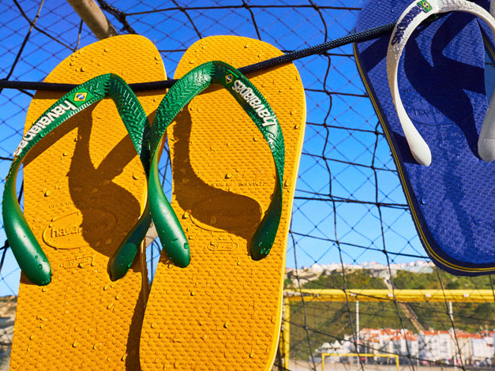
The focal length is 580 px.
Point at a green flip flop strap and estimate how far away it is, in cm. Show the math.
Pixel: (37, 133)
Endpoints: (31, 280), (112, 73)
Span in pixels = √((112 - 31)² + (280 - 73)²) = 222 px
Physical span ≈ 15.2 cm
Distance = focal length · physical span / span in pixels = 580 · 15.2 / 222 = 39.7 cm
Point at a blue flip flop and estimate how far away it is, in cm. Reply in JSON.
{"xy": [448, 125], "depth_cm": 47.4}
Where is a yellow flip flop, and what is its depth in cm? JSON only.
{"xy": [83, 234], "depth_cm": 42.8}
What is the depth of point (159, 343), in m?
0.362
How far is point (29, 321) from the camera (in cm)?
40.8
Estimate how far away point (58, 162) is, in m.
0.470
